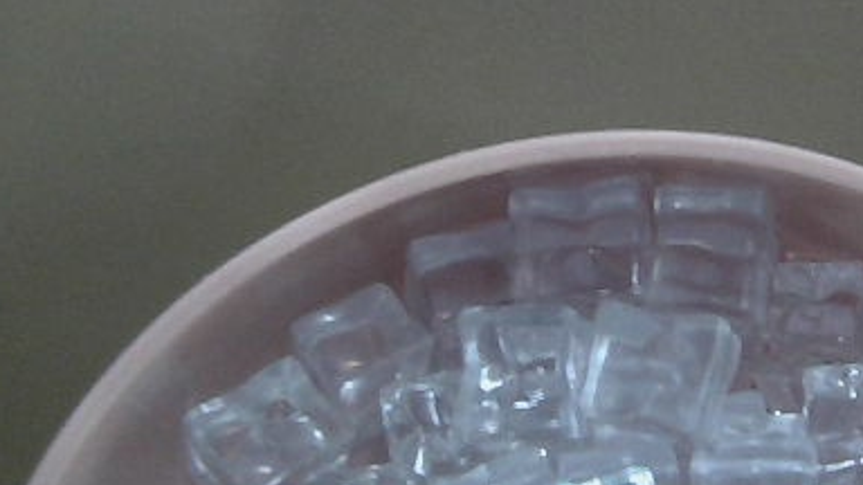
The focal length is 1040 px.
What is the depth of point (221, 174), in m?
0.25
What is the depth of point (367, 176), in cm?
24.7
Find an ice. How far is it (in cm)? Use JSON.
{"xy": [583, 234], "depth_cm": 19.0}
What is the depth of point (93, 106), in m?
0.24
